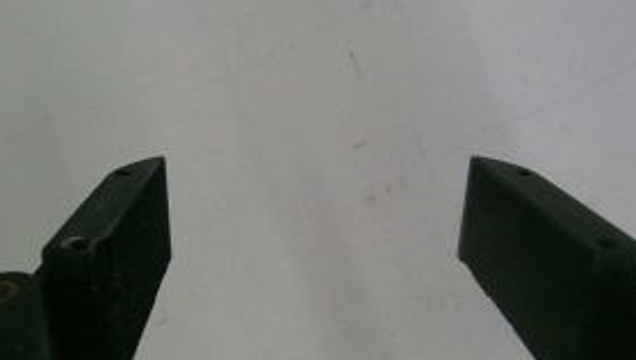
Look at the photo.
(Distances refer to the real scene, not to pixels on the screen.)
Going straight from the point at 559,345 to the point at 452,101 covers 19.0 centimetres.
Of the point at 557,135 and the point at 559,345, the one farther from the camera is the point at 557,135.
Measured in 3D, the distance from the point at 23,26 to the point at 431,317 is 24.8 centimetres.
